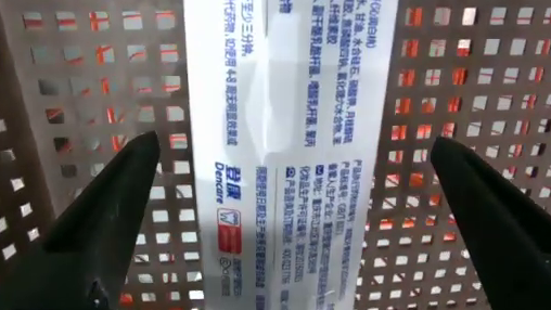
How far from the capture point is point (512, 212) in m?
0.090

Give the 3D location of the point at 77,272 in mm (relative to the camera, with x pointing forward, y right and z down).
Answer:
(69, -39, 23)

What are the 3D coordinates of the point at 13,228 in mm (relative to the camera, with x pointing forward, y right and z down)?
(136, -101, 28)

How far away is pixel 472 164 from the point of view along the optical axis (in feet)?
0.345

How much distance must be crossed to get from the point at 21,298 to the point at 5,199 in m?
0.092

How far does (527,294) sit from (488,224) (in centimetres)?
2.0

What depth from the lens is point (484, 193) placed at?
9.5cm

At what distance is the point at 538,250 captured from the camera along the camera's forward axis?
77 millimetres

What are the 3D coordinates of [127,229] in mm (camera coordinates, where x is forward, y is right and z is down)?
(96, -40, 20)

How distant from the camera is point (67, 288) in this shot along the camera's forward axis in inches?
2.55

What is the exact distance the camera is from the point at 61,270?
6.9cm

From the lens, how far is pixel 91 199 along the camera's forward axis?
88 mm

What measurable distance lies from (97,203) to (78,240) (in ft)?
0.040

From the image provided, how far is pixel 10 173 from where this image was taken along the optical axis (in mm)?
136

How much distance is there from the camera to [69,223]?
0.081 meters
